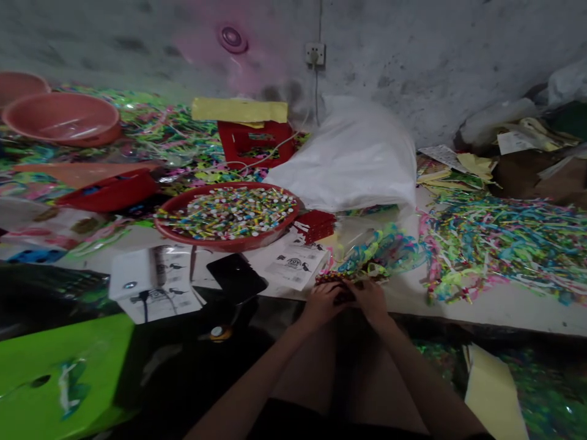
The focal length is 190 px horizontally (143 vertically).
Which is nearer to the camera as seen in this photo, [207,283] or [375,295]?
[375,295]

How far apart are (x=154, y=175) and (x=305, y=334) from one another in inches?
35.23

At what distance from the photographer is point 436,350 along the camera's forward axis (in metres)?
0.588

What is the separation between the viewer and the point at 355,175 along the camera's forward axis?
2.133ft

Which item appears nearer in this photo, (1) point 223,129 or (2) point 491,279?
(2) point 491,279

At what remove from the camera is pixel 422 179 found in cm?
88.9

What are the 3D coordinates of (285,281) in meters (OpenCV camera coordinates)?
(-0.016, 0.203, 0.502)

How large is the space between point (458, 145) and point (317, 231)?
120.5 centimetres

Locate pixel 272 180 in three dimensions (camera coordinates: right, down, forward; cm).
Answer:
(-6.9, -19.0, 75.1)

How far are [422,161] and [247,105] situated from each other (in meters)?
0.899

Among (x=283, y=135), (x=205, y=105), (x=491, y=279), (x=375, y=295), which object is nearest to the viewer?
(x=375, y=295)

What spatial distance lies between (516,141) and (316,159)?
83.5cm

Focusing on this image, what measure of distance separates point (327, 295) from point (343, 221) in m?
0.350

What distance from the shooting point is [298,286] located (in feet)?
1.584

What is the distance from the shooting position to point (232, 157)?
0.899m

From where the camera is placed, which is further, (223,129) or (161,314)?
(223,129)

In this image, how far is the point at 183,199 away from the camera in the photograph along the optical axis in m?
0.634

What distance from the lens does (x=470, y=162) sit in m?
0.849

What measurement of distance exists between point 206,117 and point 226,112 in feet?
0.224

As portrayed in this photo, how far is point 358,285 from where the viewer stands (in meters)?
0.428

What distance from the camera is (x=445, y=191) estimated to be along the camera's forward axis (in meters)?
0.850

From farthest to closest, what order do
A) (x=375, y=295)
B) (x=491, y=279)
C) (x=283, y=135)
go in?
(x=283, y=135) → (x=491, y=279) → (x=375, y=295)

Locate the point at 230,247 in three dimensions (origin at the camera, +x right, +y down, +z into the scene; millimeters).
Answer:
(-156, 98, 573)
